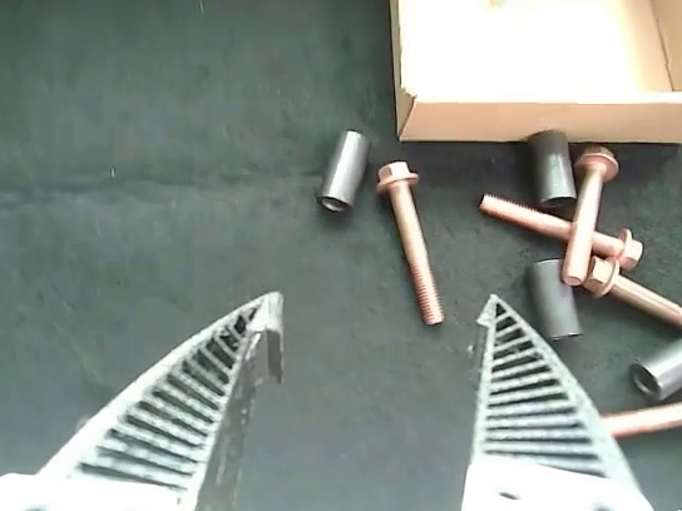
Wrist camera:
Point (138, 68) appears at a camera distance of 27 cm.
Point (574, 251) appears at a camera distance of 25 cm.
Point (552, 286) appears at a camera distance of 25 cm.
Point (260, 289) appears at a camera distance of 25 cm.
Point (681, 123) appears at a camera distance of 26 cm.
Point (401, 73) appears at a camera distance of 26 cm.
